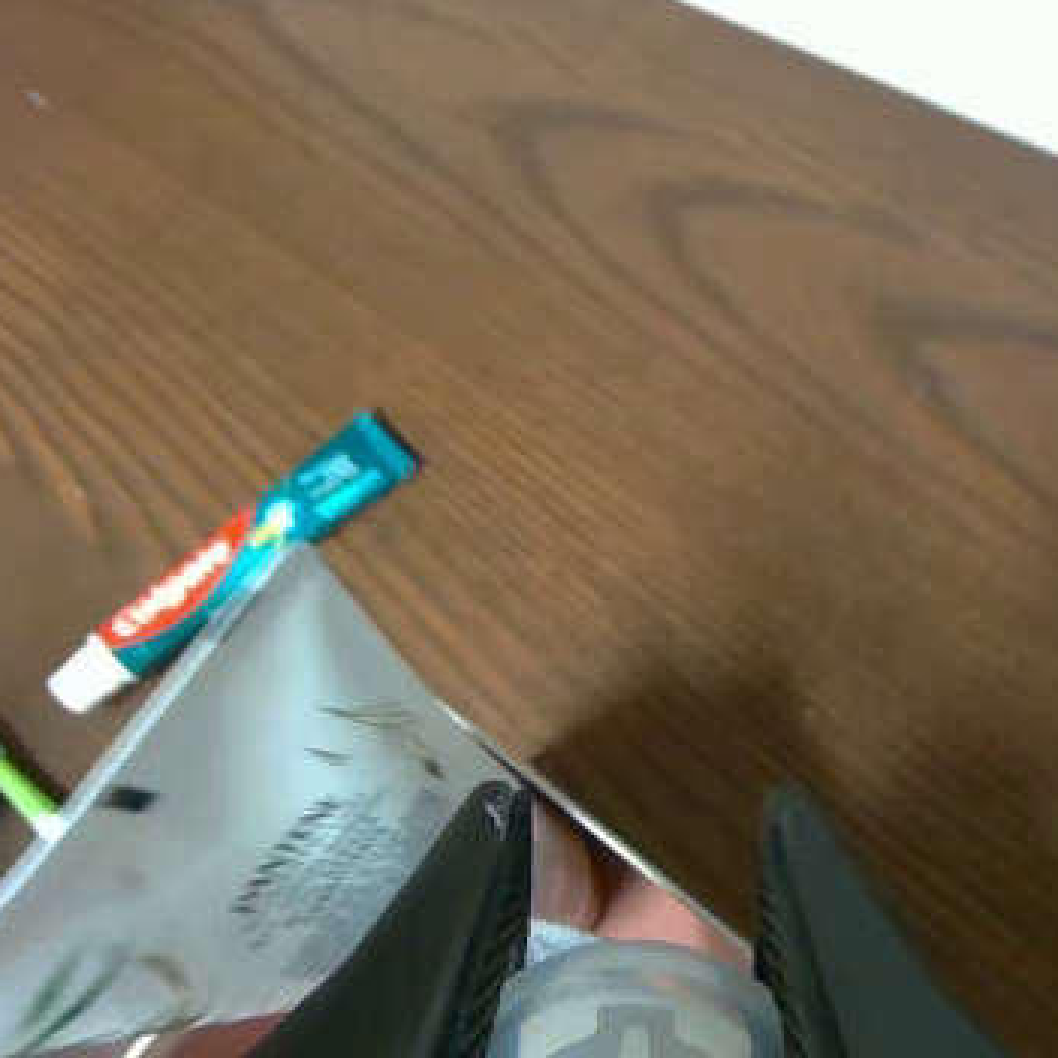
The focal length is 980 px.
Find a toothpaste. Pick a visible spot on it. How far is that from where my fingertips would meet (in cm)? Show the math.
Where the fingertips would meet: pixel (630, 869), depth ≈ 9.5 cm
Toothpaste: pixel (363, 465), depth ≈ 36.5 cm
Forward = object depth - fingertip depth = 36.5 - 9.5 = 27.0 cm
Right of the fingertips ≈ -10.0 cm
Down from the fingertips ≈ -5.2 cm
Distance = sqrt(forward^2 + right^2 + down^2) = sqrt(27.0^2 + (-10.0)^2 + (-5.2)^2) = 29.3 cm
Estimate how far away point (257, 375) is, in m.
0.403
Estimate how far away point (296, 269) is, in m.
0.423
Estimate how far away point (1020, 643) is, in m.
0.313
